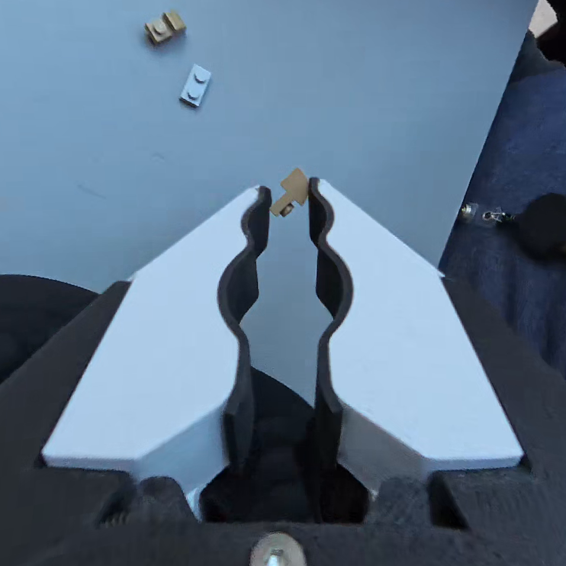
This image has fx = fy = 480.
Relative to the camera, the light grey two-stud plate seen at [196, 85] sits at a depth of 0.19 m.
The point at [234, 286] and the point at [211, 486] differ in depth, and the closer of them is the point at [234, 286].
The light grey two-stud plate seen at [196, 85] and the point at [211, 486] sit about 0.16 m from each other.
